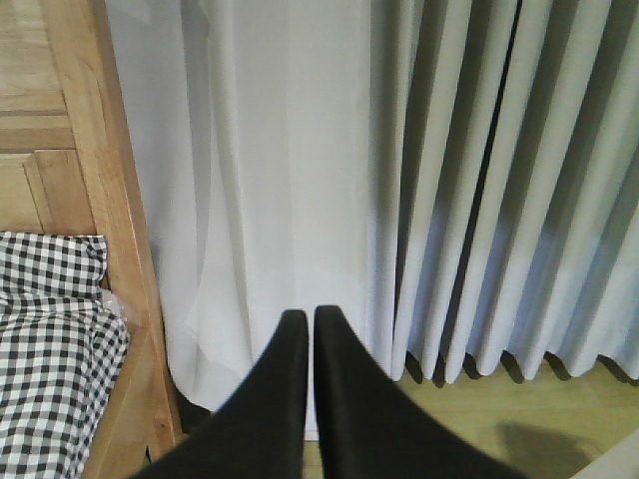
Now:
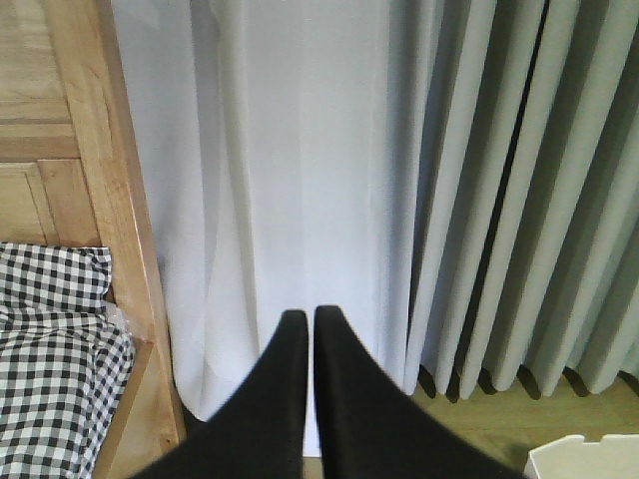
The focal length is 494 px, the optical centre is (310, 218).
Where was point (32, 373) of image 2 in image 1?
[32, 353]
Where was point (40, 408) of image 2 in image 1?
[40, 385]
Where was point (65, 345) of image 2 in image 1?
[63, 327]
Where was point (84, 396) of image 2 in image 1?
[82, 374]
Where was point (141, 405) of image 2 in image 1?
[136, 387]
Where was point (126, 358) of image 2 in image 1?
[121, 342]
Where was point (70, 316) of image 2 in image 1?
[67, 301]
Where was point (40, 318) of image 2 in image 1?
[38, 303]
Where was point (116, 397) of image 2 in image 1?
[112, 378]
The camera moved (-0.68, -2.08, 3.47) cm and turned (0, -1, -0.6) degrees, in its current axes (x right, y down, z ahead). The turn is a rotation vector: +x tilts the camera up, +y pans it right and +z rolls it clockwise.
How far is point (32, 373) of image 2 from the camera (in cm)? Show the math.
In image 1: (32, 353)
Lens distortion: small
Corrected for the turn = (32, 353) rotated by (0, 1, 0.6) degrees = (42, 349)
Shift in y = 349 - 373 = -24 px
Pixels from centre = 349 - 218 = 131 px
Depth = (focal length * move down - pixels from centre * move ahead) / shift = (494 * (-2.08) - 131 * 3.47) / (-24) = (-1027.52 - 454.57) / (-24) = -1482.09 / (-24) = 61.8 cm
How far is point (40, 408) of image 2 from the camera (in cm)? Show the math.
In image 1: (40, 385)
Lens distortion: small
Corrected for the turn = (40, 385) rotated by (0, 1, 0.6) degrees = (49, 381)
Shift in y = 381 - 408 = -27 px
Pixels from centre = 381 - 218 = 163 px
Depth = (focal length * move down - pixels from centre * move ahead) / shift = (494 * (-2.08) - 163 * 3.47) / (-27) = (-1027.52 - 565.61) / (-27) = -1593.13 / (-27) = 59.0 cm
